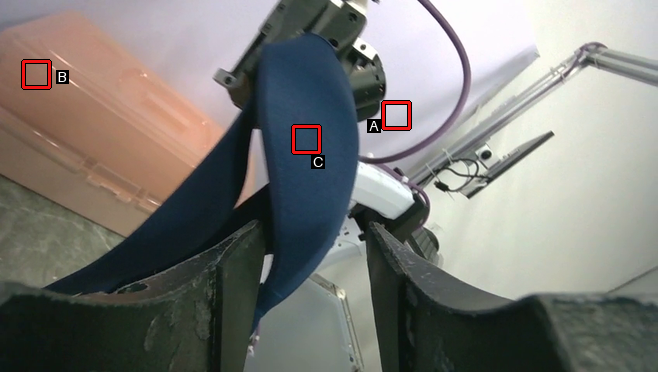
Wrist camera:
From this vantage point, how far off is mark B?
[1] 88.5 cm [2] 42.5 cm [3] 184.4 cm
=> [2] 42.5 cm
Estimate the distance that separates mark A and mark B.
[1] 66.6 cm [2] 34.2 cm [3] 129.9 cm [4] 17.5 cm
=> [1] 66.6 cm
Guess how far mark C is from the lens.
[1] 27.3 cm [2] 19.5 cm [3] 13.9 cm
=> [3] 13.9 cm
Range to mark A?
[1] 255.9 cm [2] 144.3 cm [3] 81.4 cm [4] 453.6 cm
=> [3] 81.4 cm
